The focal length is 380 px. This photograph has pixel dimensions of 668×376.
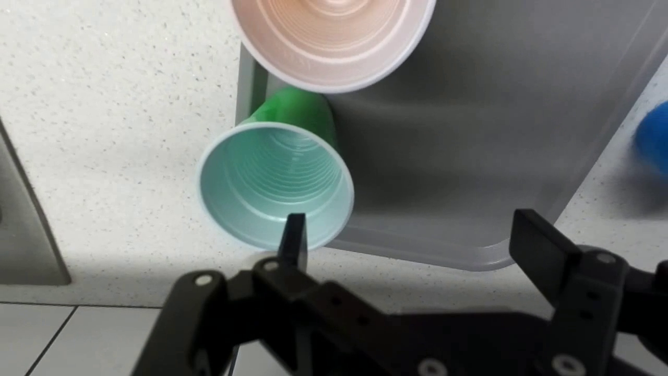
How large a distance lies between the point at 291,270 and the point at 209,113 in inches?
9.92

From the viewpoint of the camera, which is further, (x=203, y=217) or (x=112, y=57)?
(x=203, y=217)

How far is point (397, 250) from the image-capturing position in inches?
15.42

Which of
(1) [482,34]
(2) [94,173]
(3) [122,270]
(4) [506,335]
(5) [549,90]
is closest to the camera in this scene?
(4) [506,335]

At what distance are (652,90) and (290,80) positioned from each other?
0.31m

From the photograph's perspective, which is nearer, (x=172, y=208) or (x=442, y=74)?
(x=442, y=74)

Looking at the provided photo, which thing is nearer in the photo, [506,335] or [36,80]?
[506,335]

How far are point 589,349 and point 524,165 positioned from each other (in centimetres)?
30.3

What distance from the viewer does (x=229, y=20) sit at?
28.5 centimetres

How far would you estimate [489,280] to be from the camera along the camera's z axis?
0.43 metres

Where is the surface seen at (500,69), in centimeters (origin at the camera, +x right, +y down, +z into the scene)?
(12.8, -9.0, 30.0)

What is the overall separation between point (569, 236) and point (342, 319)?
1.292 feet

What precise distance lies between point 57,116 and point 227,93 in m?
0.15

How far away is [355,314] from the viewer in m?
0.09

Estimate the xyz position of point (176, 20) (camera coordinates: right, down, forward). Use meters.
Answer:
(-0.121, -0.122, 0.285)

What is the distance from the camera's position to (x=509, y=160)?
13.54 inches

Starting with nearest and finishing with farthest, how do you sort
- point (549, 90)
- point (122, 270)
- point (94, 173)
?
point (549, 90), point (94, 173), point (122, 270)

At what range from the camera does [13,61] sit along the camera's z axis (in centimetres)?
30.3

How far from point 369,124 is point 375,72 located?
141 millimetres

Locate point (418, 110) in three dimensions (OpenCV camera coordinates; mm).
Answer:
(68, -61, 319)

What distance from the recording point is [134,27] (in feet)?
0.95

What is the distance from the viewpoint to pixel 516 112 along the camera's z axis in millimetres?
319

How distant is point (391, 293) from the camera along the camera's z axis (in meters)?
0.44
